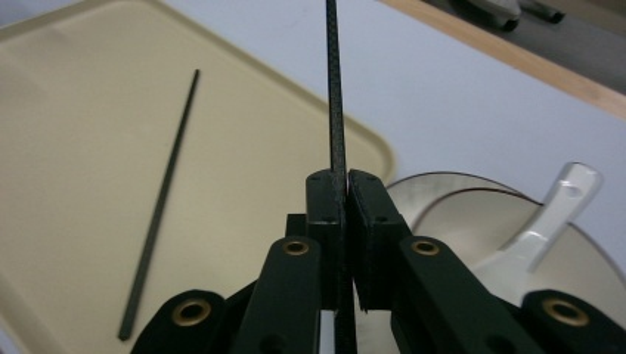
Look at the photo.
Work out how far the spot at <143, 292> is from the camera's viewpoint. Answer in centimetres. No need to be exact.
Roughly 19 cm.
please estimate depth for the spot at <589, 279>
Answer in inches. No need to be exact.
Roughly 6 in.
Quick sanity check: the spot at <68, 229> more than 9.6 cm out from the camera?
yes
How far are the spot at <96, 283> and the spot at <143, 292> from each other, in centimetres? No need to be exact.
Straight line: 3 cm.
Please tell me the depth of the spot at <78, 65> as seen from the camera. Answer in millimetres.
302 mm from the camera.
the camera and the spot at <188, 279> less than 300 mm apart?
yes
